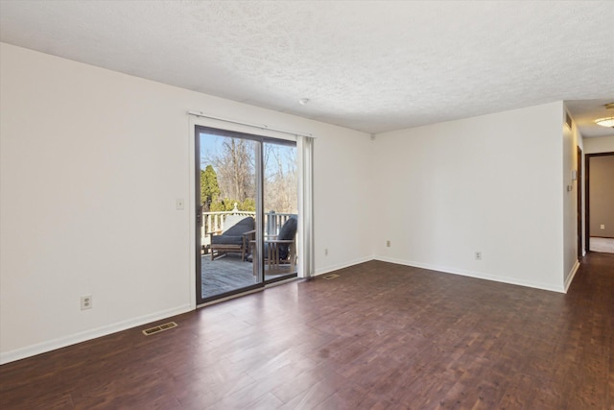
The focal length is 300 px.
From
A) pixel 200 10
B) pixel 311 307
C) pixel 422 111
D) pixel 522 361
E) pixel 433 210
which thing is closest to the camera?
pixel 200 10

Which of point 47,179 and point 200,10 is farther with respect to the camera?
point 47,179

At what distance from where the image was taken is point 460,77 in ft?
9.74

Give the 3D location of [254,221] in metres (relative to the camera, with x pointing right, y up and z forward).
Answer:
(-0.74, -0.23, 4.21)

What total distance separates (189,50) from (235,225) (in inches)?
93.4

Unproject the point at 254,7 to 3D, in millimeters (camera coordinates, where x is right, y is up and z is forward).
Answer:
(-325, 1230, 1856)

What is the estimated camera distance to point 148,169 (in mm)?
3021

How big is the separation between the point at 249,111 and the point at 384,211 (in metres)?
3.17

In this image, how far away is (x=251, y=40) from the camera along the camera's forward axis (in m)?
2.25

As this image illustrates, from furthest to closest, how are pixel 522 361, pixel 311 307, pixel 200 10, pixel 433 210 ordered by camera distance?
1. pixel 433 210
2. pixel 311 307
3. pixel 522 361
4. pixel 200 10

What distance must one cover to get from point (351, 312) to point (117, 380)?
7.03ft

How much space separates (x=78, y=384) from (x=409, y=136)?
5.31m

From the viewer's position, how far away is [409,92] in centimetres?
342

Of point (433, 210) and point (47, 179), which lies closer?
point (47, 179)

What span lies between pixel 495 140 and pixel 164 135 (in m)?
4.39

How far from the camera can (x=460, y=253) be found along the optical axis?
4.71 metres

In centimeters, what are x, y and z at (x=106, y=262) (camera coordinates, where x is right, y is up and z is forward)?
(-186, -53, 277)

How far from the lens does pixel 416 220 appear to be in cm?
523

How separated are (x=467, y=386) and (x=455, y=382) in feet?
0.24

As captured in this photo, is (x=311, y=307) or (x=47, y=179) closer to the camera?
(x=47, y=179)

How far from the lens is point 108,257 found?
279 centimetres

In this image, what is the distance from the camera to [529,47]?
7.77 ft

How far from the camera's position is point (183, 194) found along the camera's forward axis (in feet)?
10.8
